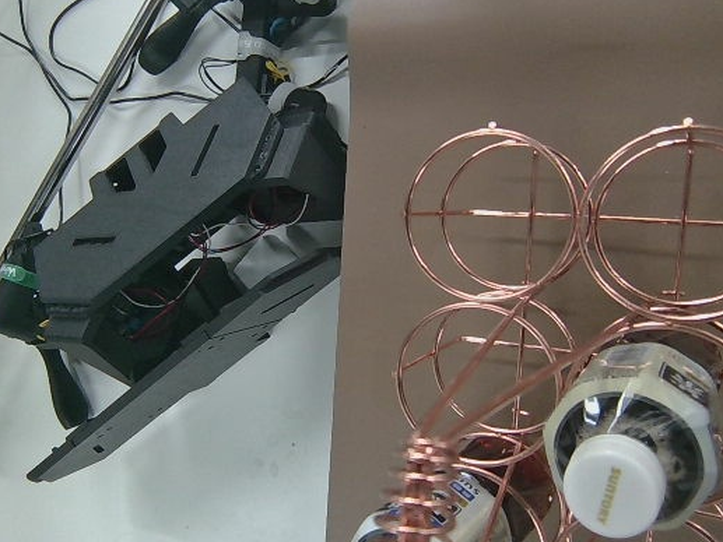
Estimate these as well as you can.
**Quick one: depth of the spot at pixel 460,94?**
roughly 467 millimetres

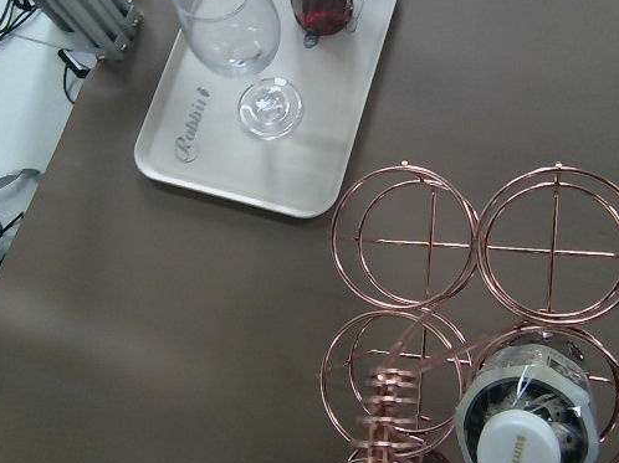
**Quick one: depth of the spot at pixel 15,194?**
roughly 734 millimetres

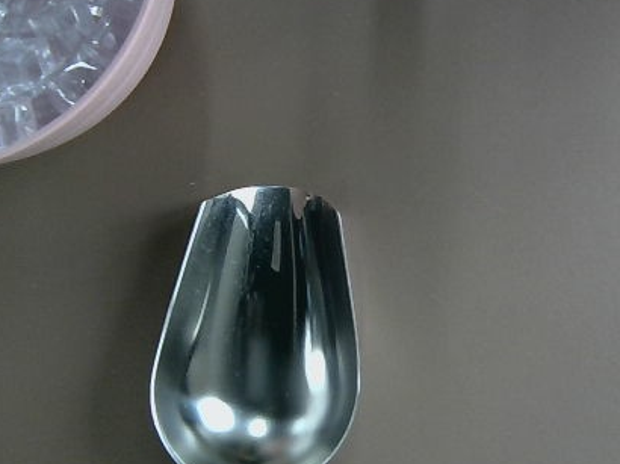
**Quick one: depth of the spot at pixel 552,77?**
roughly 358 millimetres

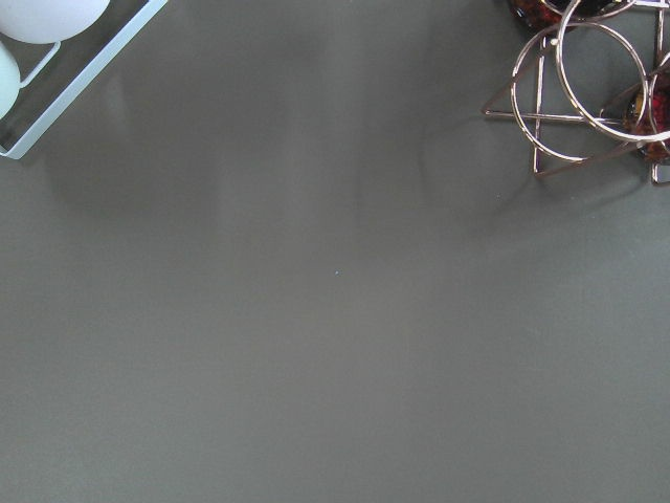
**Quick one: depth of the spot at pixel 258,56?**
roughly 351 millimetres

